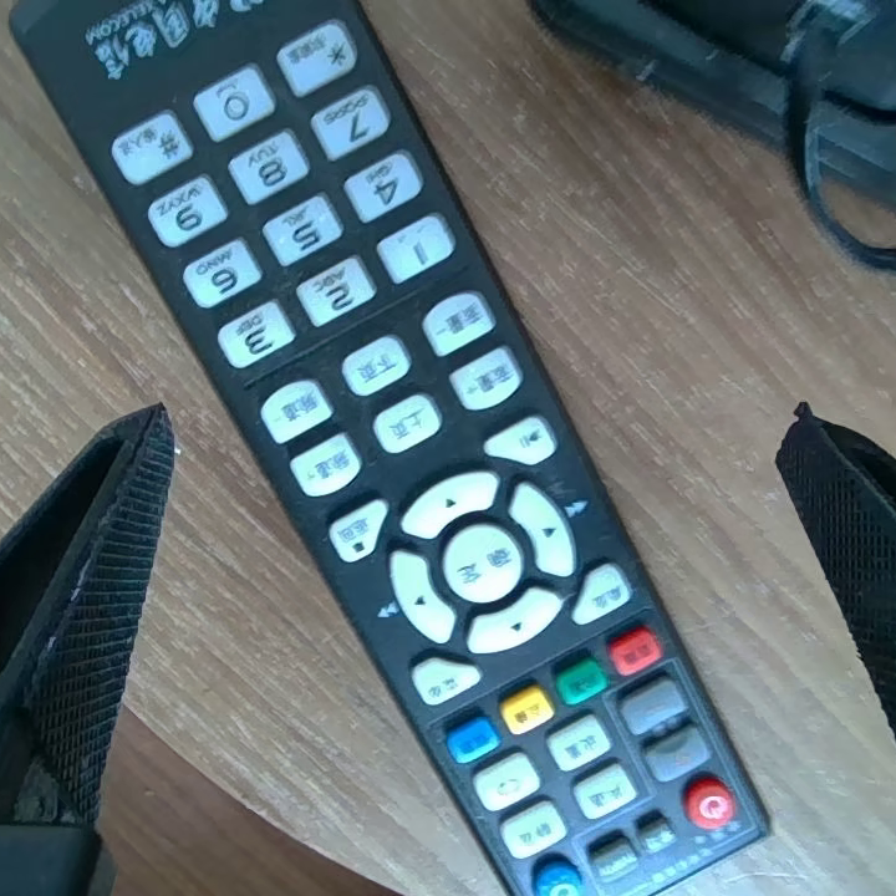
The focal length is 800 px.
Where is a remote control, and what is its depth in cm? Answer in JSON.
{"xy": [228, 101], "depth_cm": 12.6}
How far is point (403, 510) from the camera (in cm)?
13.4
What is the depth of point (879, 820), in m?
0.159
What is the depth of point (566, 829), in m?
0.143
